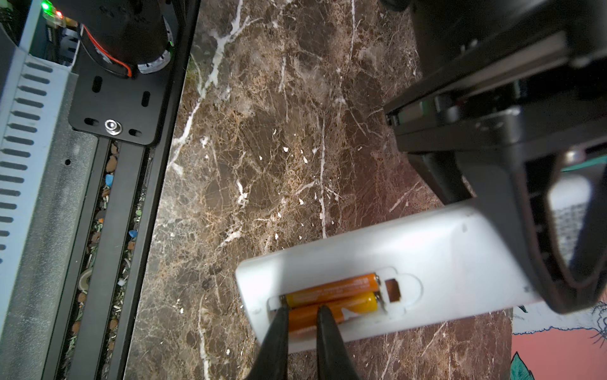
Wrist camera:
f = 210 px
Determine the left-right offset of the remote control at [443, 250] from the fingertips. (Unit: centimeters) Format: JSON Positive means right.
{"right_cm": 6.1}
